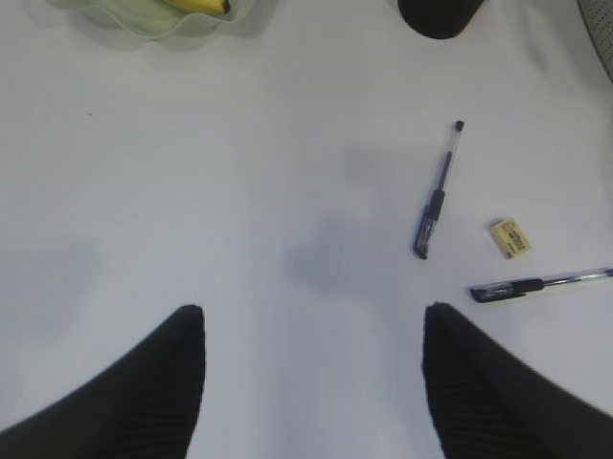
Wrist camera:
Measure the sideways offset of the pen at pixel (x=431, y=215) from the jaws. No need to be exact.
Approximately 11 centimeters right.
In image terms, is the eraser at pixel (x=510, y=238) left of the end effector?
No.
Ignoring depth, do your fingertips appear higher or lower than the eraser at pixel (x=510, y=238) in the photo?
In the photo, the fingertips appear lower than the eraser at pixel (x=510, y=238).
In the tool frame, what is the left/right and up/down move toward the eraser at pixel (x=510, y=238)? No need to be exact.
It's 18 centimeters right and 10 centimeters down.
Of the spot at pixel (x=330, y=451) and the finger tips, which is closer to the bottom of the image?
The spot at pixel (x=330, y=451) is nearer the bottom of the image than the finger tips.
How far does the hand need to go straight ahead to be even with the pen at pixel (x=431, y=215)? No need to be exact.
Close to 29 centimeters.
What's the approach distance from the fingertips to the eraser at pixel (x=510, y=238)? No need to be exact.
About 28 centimeters along the axis.
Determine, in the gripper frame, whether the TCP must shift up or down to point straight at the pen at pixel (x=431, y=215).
Shift down.
